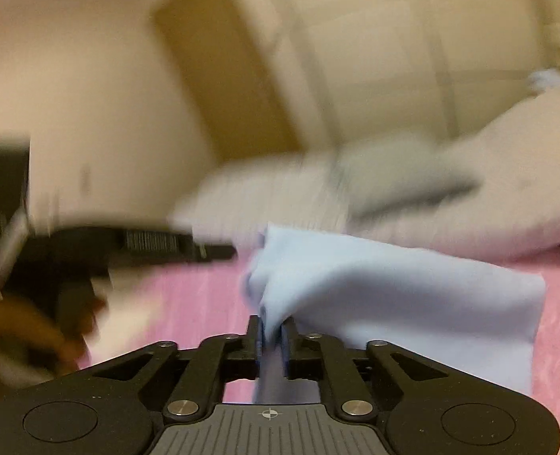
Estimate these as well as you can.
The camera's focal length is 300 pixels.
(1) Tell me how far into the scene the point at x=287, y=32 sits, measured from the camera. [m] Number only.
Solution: 1.73
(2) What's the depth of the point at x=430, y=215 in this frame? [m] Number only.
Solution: 0.71
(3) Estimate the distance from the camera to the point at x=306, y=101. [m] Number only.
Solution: 1.98
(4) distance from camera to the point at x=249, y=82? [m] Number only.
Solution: 2.05
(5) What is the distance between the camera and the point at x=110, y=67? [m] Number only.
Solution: 1.69
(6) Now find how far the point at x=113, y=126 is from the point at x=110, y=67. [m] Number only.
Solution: 0.50
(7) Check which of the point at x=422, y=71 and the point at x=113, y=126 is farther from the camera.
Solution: point at x=113, y=126
